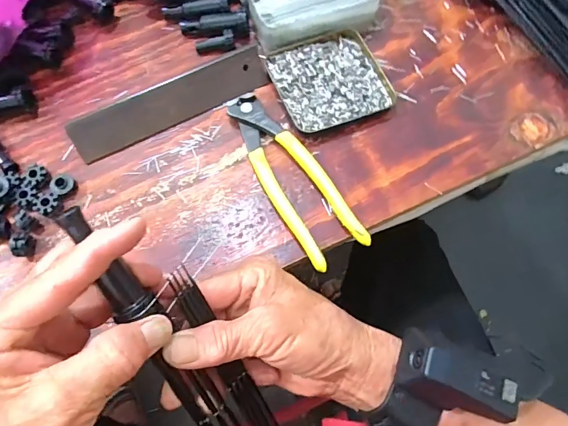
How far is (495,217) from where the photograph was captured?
1088 millimetres

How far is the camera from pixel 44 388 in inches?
6.91

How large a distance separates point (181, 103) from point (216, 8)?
10.5cm

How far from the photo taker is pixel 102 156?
0.35m

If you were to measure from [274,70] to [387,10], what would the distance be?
14.1 cm

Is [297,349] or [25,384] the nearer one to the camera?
[25,384]

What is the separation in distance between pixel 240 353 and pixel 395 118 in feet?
0.81

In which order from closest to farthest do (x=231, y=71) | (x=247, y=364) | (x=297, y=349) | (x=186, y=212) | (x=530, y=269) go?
(x=297, y=349) → (x=247, y=364) → (x=186, y=212) → (x=231, y=71) → (x=530, y=269)

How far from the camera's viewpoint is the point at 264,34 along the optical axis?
1.238 feet

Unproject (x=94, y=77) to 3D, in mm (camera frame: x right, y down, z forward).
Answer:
(-178, -127, 384)

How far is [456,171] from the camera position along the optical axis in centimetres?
34.9

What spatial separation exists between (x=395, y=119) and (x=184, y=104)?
0.19 m

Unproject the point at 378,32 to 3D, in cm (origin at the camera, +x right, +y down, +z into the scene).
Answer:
(9.3, -17.8, 40.4)

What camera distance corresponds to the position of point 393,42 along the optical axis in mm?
396

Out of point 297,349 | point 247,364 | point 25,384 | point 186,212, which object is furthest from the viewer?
point 186,212

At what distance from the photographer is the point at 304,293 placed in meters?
0.25

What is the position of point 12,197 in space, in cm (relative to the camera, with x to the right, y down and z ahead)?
(-21.6, -1.2, 32.4)

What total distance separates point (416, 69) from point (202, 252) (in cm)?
26.1

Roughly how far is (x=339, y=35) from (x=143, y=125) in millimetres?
199

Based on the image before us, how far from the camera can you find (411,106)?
369 millimetres

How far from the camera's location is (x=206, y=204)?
1.104 feet

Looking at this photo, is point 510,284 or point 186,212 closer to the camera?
point 186,212

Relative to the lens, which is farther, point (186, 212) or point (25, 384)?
point (186, 212)
